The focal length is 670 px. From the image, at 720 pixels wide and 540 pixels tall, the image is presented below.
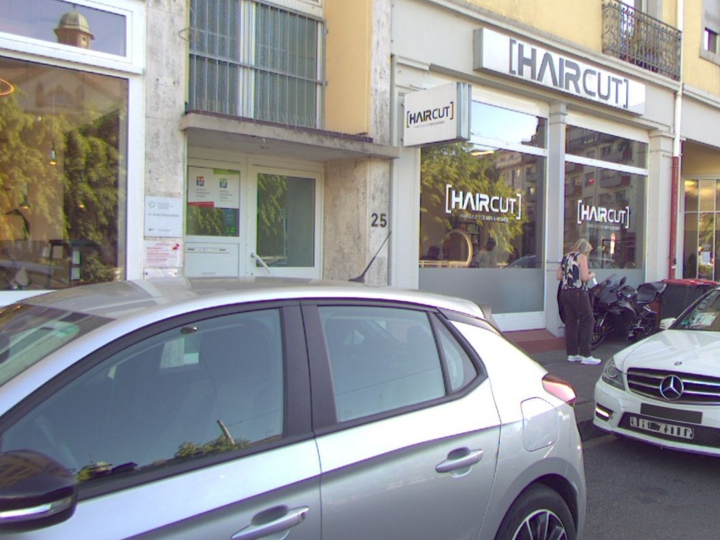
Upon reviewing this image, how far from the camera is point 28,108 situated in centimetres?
999

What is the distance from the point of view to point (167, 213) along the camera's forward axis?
6325mm

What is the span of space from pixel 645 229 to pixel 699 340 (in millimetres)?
7129

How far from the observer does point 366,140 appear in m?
7.39

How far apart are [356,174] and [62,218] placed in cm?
376

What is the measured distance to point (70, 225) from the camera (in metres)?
8.30

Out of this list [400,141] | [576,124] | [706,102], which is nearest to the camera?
[400,141]

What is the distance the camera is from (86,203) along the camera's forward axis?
7739 millimetres

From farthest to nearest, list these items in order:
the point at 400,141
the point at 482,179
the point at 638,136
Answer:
the point at 482,179
the point at 638,136
the point at 400,141

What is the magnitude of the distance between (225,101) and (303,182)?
4.42ft

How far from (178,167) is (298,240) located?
6.93 ft

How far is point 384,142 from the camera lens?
7.57 meters

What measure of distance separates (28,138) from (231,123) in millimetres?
5084

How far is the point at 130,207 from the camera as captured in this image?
20.2ft

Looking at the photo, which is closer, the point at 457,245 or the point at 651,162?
the point at 651,162

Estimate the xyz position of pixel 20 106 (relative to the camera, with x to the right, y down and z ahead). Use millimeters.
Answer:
(-5035, -2354, 10359)

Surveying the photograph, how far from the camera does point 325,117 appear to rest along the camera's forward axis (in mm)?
8293

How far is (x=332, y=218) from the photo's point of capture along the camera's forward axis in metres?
8.28

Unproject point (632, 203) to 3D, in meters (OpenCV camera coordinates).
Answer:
(4.90, -1.15, 11.77)

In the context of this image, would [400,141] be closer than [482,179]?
Yes

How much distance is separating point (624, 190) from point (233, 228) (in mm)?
7562

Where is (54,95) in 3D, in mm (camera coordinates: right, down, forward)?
(-3906, -2148, 8900)

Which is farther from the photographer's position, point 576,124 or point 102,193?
point 576,124
